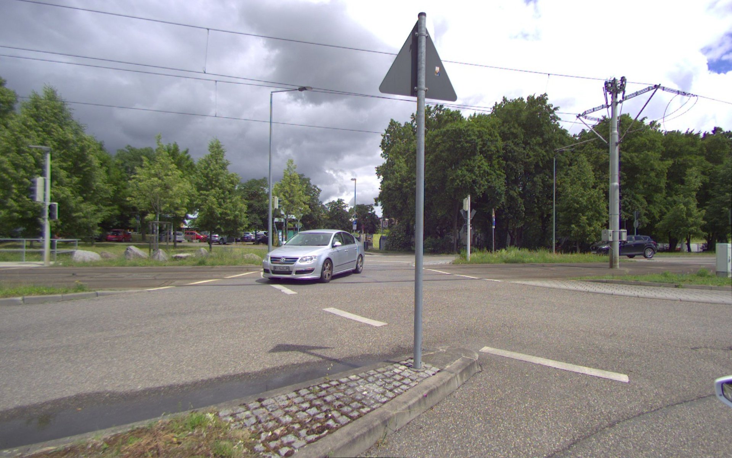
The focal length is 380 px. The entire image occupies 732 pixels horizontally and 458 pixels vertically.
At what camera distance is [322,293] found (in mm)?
8106

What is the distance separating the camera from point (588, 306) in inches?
293

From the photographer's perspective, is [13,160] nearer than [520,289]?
No

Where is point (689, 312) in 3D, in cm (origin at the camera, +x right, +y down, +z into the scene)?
(606, 145, 710)

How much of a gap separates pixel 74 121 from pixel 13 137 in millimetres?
3367

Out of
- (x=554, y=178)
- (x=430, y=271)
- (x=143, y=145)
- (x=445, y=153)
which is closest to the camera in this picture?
(x=430, y=271)

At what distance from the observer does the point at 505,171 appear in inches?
1456

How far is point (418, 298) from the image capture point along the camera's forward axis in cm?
775

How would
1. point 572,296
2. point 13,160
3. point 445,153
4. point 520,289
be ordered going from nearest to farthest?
point 572,296
point 520,289
point 13,160
point 445,153

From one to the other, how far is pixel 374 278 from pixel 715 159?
5343cm

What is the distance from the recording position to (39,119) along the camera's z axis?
2165cm

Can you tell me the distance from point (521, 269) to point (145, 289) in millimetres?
12107

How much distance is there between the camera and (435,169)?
3856 centimetres

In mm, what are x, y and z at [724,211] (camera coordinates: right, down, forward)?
(33809, -1840, 35644)

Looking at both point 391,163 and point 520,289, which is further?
point 391,163

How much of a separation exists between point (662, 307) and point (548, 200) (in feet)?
111

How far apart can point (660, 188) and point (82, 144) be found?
51.4 m

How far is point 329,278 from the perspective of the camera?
1053 centimetres

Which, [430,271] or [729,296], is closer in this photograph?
[729,296]

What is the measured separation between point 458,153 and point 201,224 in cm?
2207

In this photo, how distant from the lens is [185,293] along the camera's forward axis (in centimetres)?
785

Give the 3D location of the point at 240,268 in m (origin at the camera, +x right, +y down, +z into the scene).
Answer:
(-4.52, 1.26, 13.23)

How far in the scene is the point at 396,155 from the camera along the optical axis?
4234 centimetres
